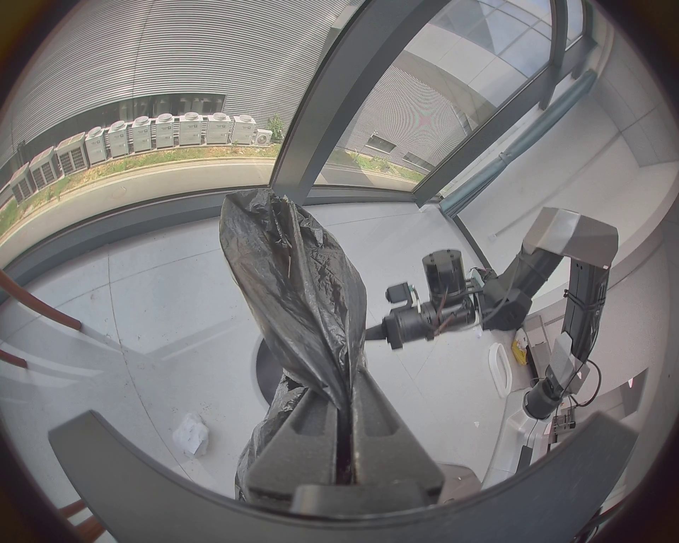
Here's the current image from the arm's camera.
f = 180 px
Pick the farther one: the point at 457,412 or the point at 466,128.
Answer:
The point at 466,128
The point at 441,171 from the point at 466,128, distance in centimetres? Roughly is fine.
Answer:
44 cm
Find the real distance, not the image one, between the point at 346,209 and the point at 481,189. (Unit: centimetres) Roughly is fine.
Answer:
191 cm
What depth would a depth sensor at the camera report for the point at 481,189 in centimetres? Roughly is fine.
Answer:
172 cm
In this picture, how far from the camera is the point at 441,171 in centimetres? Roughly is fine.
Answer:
141 cm
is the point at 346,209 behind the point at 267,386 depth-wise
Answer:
Yes
